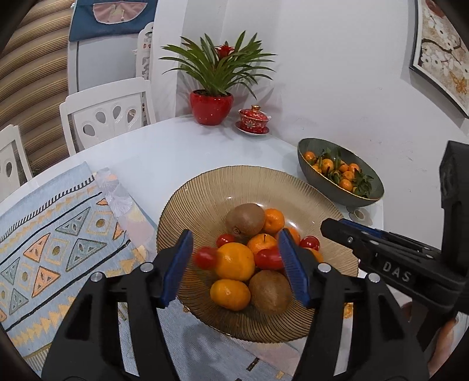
Prompt: Tell me how far into the scene the red potted plant sits, measured from the camera. (Unit: centimetres) Just the number.
Response: 54.3

Prompt: What's the minimum gripper opening that fits around the red lidded cup? (Unit: centimetres) Just the number.
Response: 9.2

Prompt: From this vantage point, how far off is the tomato? (Unit: centimetres) Just the number.
Response: 18.2

Prompt: Say which is nearer to the lens: the red lidded cup or the big orange.
Response: big orange

